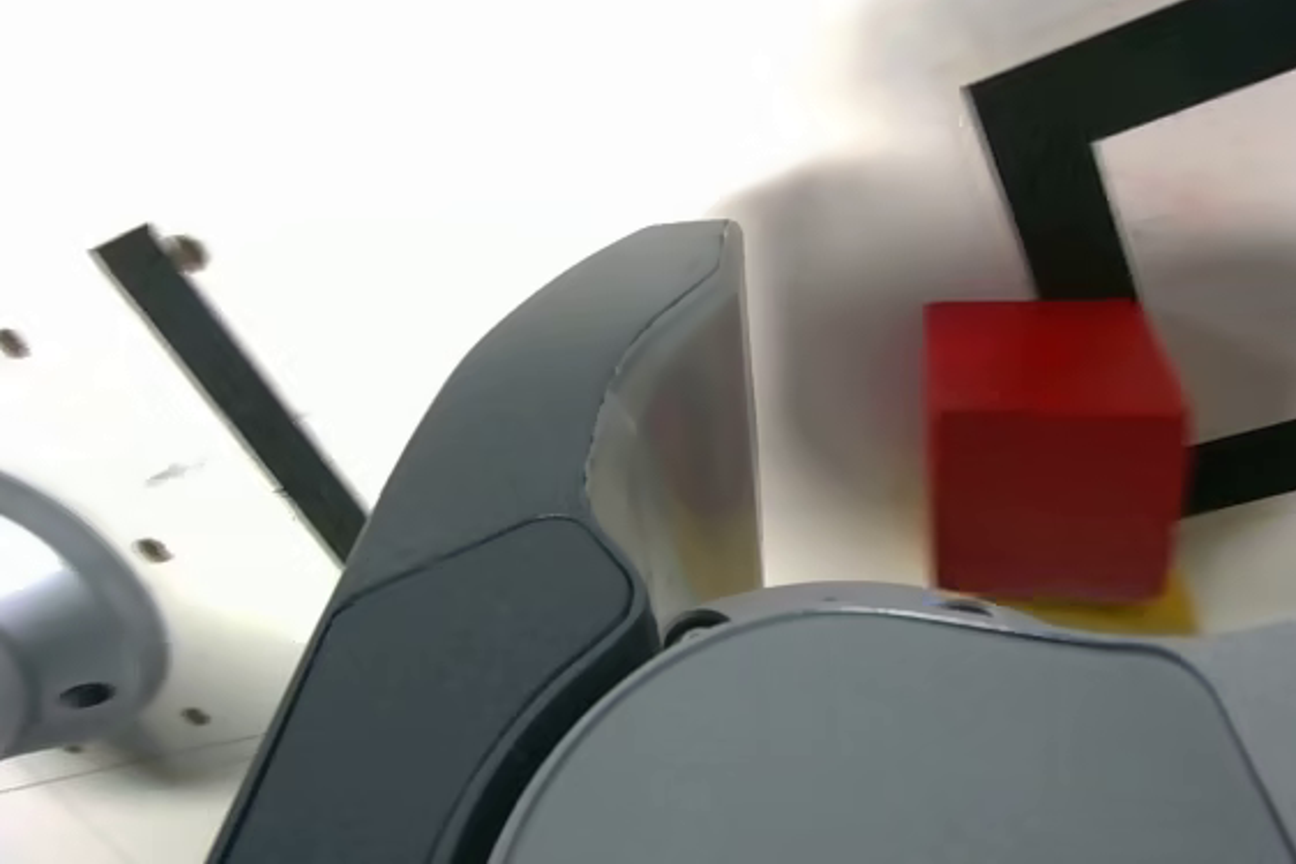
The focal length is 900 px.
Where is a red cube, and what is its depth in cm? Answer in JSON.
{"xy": [1057, 425], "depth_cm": 14.0}
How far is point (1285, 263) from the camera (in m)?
0.165
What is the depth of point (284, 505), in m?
0.232
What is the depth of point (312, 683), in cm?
6.5
